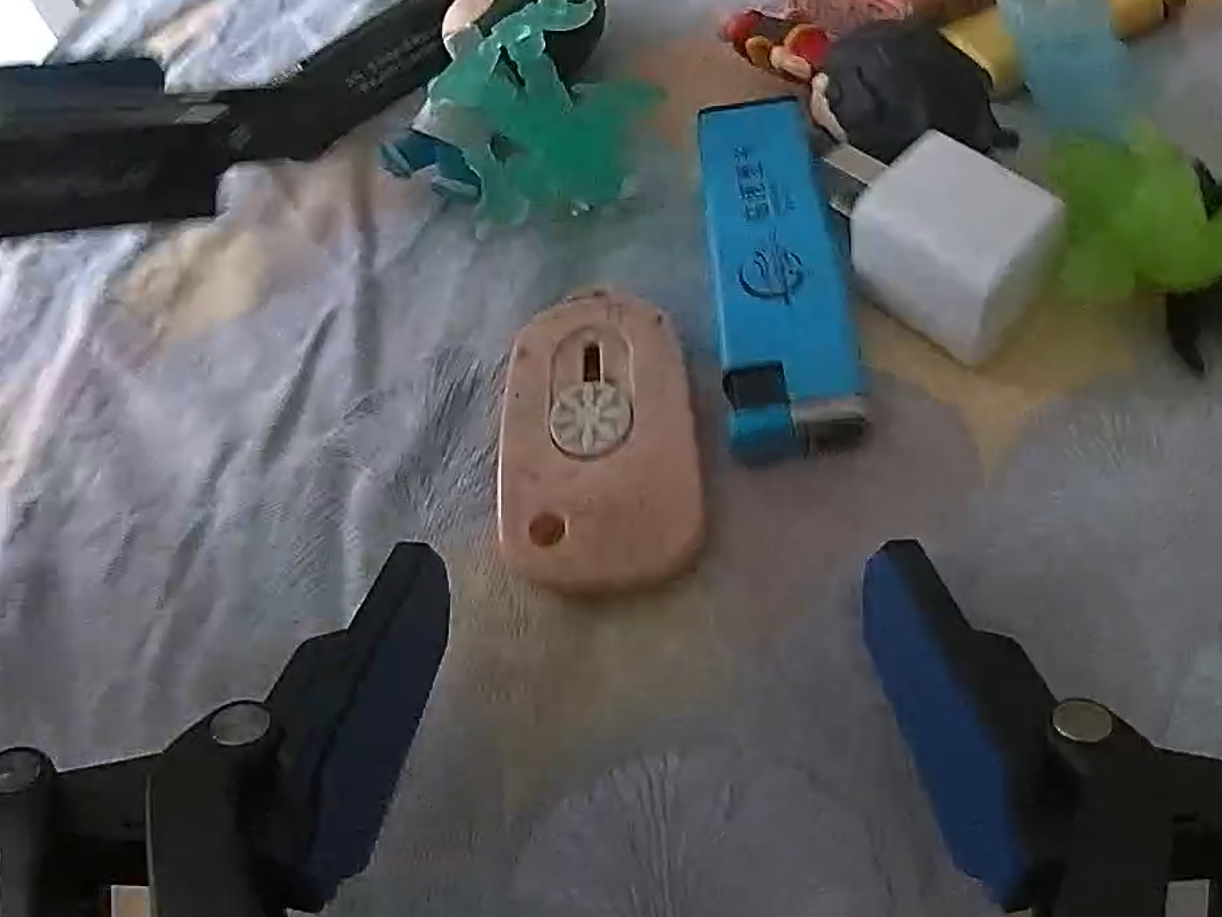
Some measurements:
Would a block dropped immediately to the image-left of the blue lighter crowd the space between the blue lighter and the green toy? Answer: No
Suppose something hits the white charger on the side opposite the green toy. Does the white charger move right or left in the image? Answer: Right
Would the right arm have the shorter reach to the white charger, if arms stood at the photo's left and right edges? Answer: Yes
